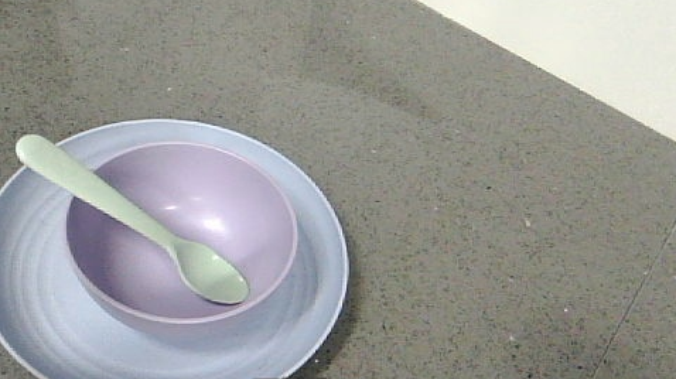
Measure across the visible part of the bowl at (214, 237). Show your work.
True size ~ 12.6 cm
Edge pixels: (67, 237), (296, 237)
Size in pixels = 296 - 67 = 229 px
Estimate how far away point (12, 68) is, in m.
0.535
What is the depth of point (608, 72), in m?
0.614
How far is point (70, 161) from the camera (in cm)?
39.1
